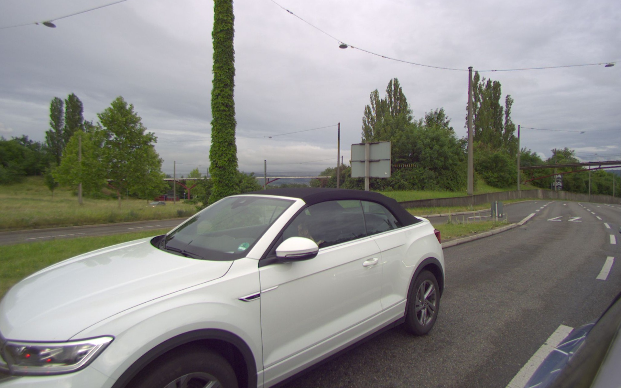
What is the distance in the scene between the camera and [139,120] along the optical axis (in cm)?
2991

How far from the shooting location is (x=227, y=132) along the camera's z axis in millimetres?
14268

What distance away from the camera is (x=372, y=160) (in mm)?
14172

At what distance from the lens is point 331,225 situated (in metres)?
4.14

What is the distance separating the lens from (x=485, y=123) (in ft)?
216

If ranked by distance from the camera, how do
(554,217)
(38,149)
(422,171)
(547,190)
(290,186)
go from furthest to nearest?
(38,149) → (547,190) → (422,171) → (554,217) → (290,186)

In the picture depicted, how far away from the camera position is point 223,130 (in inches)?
559

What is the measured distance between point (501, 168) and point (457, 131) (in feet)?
58.0

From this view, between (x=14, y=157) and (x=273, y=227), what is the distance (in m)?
105

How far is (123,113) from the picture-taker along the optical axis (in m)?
29.4

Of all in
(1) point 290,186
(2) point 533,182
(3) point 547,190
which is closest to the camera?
(1) point 290,186

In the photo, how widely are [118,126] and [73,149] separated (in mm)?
28236

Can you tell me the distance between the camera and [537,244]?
9290 millimetres

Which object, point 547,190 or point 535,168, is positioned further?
point 535,168

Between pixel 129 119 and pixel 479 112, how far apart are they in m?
64.0

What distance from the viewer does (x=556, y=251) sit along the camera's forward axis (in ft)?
26.9

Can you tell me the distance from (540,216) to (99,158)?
110 feet

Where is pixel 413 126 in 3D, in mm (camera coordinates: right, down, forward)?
(11132, -6343, 33348)

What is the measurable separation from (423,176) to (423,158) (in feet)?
6.94

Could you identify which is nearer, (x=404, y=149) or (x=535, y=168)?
(x=404, y=149)

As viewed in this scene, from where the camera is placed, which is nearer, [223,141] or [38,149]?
[223,141]

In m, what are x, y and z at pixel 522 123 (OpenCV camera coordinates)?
(35.00, -10.38, 51.90)

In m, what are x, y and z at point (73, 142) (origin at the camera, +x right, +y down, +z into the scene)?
(-36.63, -7.26, 50.43)
